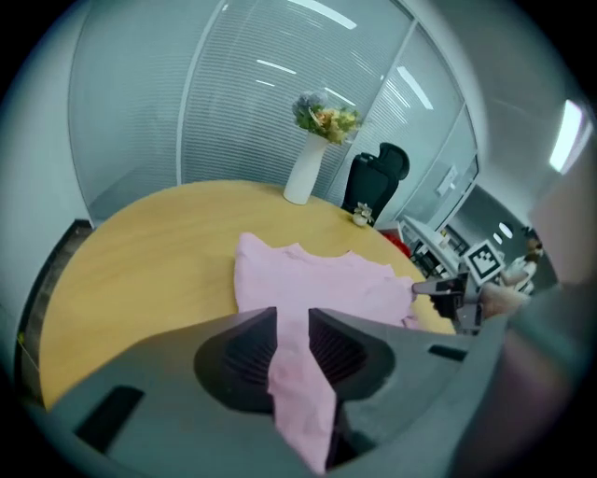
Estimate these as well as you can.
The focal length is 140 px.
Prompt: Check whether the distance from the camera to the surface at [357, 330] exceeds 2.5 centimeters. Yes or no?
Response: Yes.

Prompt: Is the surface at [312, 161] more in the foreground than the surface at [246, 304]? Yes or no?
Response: No.

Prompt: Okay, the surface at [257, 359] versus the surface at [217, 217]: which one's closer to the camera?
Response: The surface at [257, 359].

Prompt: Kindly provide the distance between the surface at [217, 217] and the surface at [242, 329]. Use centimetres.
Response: Roughly 29.7 centimeters.

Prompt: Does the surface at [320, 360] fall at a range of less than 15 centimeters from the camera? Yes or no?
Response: Yes.

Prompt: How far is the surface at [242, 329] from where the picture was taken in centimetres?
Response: Roughly 6.4 centimeters.

